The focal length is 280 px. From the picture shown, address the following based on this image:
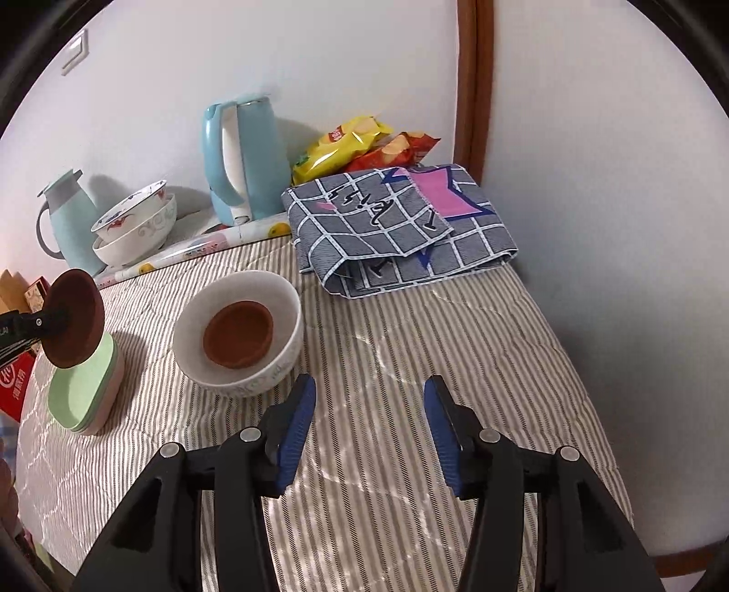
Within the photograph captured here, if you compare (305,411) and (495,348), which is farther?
(495,348)

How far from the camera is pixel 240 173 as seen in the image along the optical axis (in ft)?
1.099

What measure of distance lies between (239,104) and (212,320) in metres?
0.300

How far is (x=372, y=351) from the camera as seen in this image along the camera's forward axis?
263 mm

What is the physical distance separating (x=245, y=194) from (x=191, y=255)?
12.5 cm

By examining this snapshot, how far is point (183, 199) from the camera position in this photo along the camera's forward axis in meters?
0.468

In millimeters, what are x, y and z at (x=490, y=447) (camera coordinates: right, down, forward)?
(35, 40, 69)

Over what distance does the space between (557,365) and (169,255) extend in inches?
21.35

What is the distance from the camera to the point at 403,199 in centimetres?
34.2

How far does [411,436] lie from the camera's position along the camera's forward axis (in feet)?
0.686

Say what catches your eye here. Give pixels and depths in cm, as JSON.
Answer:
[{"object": "smaller brown bowl", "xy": [238, 335], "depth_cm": 23.8}]

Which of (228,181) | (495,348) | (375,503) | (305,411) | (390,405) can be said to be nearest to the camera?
(305,411)

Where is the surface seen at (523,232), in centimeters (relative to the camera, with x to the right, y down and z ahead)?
(28.1, -14.5, 44.8)

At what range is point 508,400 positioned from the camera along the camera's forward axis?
223 millimetres

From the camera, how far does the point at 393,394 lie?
0.768ft

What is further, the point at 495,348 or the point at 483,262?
the point at 483,262

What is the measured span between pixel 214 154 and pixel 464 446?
14.81 inches

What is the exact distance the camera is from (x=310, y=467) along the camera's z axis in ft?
0.633
